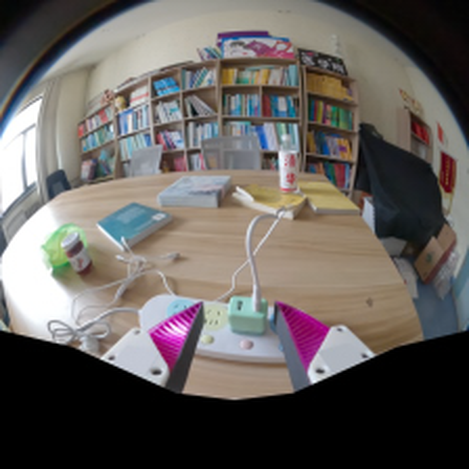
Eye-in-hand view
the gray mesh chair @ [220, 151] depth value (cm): 128.0
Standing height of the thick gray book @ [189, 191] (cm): 4.5
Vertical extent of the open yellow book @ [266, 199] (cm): 4.0
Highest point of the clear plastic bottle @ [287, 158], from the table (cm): 20.1
